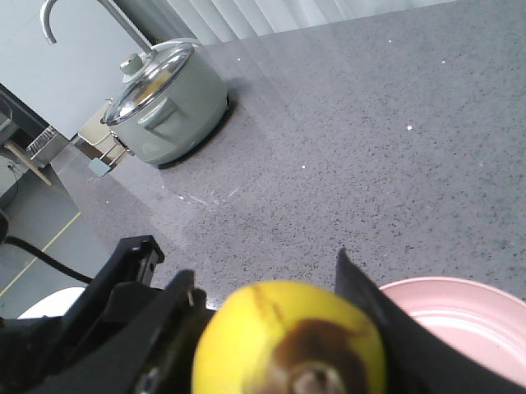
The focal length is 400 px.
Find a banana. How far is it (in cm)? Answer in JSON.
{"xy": [280, 336], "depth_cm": 7.0}
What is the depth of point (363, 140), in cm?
51.6
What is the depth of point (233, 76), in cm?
96.0
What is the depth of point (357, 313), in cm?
8.4
